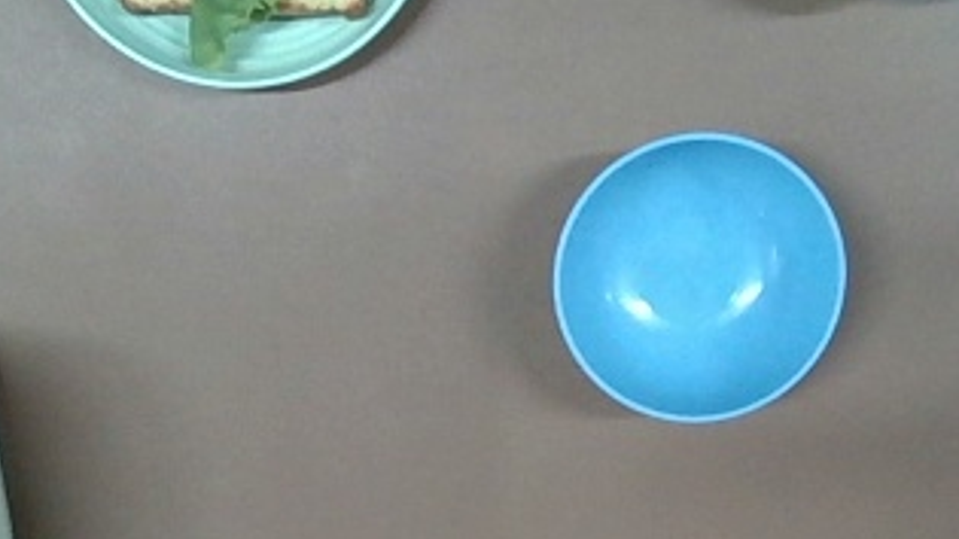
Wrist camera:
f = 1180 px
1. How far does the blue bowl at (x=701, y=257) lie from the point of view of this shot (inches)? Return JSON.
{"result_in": 23.1}
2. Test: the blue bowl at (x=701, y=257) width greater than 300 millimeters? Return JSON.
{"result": false}
